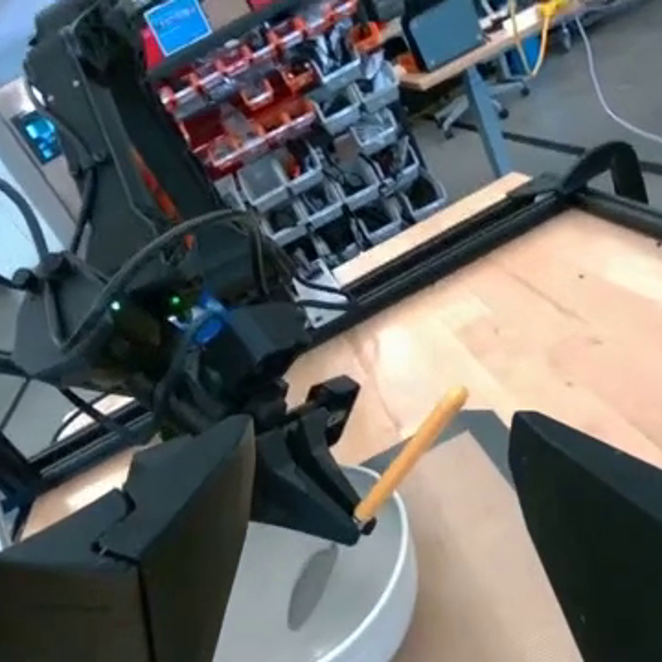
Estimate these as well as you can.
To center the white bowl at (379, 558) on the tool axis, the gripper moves 2.5 cm to the right and 21.0 cm down.
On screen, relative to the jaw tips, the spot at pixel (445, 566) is lower.
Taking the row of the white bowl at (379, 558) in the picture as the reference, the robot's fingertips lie above it.
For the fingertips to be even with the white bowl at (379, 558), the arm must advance 20.9 cm.
